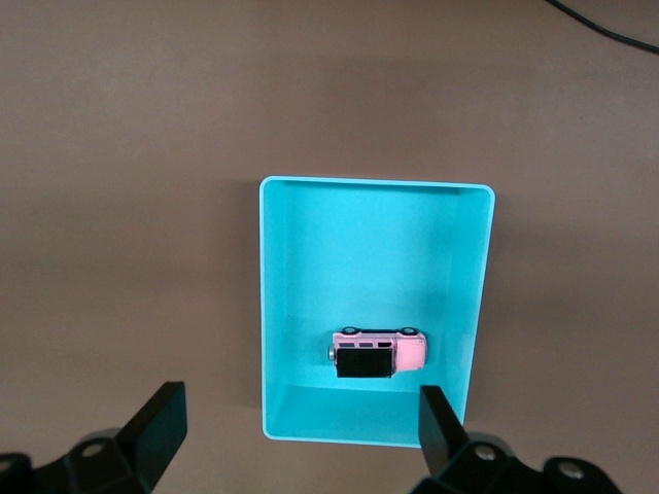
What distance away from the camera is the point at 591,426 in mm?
570

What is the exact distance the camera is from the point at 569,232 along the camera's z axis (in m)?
0.504

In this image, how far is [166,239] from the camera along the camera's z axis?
530 mm

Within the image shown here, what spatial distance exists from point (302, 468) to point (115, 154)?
526mm

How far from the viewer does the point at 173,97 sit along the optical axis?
0.484 metres

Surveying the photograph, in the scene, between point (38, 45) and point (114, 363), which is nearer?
point (38, 45)

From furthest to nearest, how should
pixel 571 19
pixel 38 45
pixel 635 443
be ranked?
pixel 635 443
pixel 38 45
pixel 571 19

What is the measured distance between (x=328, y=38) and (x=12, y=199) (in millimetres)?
462

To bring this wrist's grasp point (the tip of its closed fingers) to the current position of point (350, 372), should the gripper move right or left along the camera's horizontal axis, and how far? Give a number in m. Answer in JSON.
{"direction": "right", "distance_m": 0.034}

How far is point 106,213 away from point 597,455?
0.776 meters

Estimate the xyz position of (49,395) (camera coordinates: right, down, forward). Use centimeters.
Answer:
(-42.9, 22.4, 59.9)

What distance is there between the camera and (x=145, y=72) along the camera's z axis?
479 mm

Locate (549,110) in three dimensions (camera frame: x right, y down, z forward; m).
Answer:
(0.258, -0.164, 0.469)

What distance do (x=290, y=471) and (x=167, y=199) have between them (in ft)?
1.473

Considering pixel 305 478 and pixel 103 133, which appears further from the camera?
pixel 305 478

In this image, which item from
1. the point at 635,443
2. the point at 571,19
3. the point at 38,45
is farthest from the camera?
the point at 635,443

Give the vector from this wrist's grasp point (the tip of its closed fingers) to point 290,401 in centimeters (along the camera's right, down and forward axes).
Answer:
(-4.5, 14.8, 37.4)

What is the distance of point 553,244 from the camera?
1.667 feet

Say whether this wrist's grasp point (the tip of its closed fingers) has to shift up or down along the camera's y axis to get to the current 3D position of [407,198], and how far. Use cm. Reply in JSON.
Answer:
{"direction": "up", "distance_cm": 12.3}

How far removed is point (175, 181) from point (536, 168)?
0.453 metres

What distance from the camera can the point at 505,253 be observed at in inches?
20.22

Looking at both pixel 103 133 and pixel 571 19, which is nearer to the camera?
pixel 571 19

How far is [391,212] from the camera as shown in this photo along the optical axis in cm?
50.6

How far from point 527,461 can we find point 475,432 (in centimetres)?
12.2

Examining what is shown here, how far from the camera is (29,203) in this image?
20.68 inches

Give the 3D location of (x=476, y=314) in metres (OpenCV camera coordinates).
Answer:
(0.156, 0.071, 0.429)

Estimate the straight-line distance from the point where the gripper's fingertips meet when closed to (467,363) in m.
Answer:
0.332
